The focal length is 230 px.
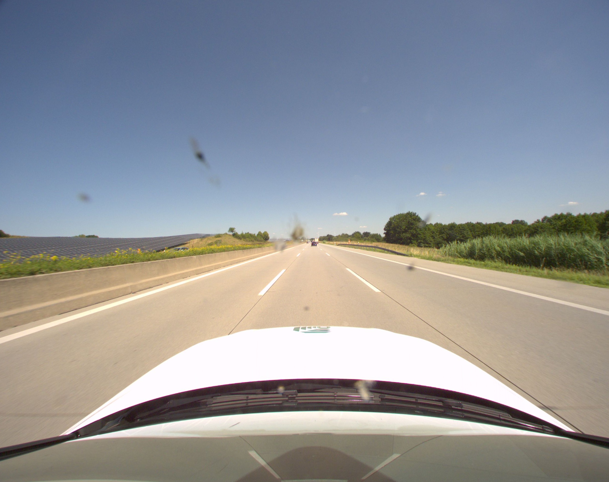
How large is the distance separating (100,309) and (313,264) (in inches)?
432

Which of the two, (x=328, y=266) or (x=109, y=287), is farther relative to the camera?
(x=328, y=266)

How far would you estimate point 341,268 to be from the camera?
500 inches

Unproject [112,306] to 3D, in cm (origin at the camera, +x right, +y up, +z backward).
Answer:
(-488, -163, -567)

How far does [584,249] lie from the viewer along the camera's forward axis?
10691 millimetres

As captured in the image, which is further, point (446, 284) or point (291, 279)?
point (291, 279)

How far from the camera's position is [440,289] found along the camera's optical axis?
6845 mm

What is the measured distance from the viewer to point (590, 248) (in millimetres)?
10775

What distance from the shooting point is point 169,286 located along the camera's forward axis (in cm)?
812

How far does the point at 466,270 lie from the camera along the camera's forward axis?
430 inches

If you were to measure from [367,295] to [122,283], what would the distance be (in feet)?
24.0

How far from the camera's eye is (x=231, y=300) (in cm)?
592

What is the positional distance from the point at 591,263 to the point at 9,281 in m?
19.9

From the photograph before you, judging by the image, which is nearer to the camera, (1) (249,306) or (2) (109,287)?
(1) (249,306)

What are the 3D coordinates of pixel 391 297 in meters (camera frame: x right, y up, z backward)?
(2.18, -1.50, -6.04)

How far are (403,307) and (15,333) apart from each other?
735 cm

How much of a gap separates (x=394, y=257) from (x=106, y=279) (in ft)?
61.1

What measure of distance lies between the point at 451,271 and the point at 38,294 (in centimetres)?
1391

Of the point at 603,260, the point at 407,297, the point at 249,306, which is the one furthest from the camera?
the point at 603,260

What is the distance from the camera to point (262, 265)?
15067mm

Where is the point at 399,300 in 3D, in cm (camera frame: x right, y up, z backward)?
(229, -150, -574)

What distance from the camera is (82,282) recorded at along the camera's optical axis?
577 cm

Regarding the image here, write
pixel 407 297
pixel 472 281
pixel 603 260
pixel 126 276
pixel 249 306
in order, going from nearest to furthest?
pixel 249 306
pixel 407 297
pixel 126 276
pixel 472 281
pixel 603 260
